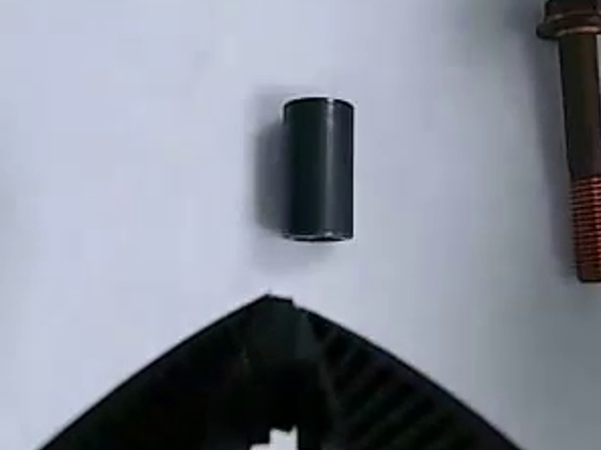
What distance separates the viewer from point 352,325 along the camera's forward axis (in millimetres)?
237

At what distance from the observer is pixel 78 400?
231 millimetres

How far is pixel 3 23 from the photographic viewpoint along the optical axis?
24.4cm

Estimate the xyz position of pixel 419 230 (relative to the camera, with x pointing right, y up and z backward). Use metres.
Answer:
(0.031, -0.001, -0.241)

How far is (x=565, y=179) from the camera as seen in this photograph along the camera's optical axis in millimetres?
245

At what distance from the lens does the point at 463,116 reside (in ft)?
0.809

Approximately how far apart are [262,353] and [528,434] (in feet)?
0.438

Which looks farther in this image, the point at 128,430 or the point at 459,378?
the point at 459,378

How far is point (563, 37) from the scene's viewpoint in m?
0.242

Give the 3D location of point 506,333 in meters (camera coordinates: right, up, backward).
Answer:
(0.054, -0.028, -0.238)

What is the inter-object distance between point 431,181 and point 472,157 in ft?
0.043

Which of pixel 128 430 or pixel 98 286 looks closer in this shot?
pixel 128 430

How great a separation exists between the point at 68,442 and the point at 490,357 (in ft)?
0.503

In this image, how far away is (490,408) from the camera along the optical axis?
0.235m

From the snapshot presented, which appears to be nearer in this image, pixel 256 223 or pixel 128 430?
pixel 128 430

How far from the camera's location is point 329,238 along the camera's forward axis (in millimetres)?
229

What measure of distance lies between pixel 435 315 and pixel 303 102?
65mm

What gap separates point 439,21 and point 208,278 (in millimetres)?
95

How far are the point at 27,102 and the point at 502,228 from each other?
0.423 ft

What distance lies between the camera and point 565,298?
9.45 inches

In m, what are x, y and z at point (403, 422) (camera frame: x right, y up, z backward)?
(0.012, -0.023, -0.107)
